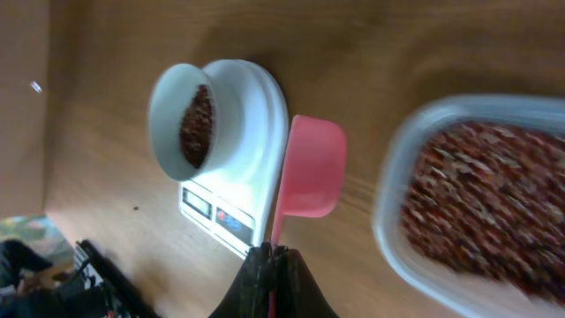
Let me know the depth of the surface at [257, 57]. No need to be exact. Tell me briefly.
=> Estimated at 34 centimeters.
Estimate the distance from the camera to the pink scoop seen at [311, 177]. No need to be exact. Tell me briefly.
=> Looks like 11 centimeters.
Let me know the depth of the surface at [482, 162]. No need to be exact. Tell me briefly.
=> Around 17 centimeters.
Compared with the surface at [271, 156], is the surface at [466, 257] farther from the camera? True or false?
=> False.
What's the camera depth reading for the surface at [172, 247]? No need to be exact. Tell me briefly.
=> That's 46 centimeters.
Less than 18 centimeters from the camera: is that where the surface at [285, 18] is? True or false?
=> False.
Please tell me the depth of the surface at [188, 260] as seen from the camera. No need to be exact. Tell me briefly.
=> I'd estimate 43 centimeters.
